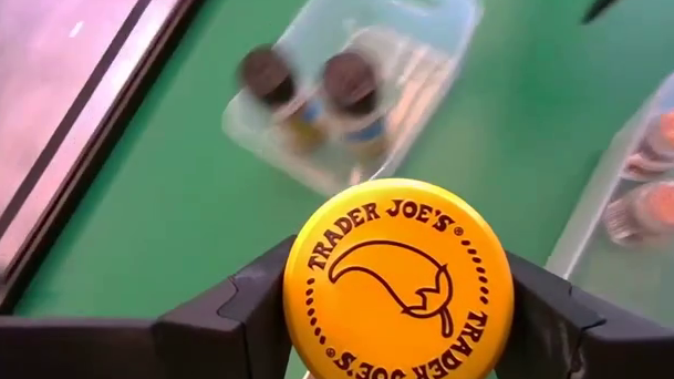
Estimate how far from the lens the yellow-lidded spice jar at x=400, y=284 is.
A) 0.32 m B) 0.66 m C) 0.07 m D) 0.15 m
C)
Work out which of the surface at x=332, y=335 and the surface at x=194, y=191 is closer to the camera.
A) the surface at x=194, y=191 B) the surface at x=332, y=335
B)
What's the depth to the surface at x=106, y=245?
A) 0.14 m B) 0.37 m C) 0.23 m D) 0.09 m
B)
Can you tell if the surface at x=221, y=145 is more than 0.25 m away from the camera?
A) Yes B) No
A)
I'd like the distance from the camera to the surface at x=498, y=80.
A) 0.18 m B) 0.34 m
B)
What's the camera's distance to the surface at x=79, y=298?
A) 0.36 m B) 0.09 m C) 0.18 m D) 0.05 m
A)
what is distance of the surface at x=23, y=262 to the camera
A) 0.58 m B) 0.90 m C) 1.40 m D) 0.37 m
D)
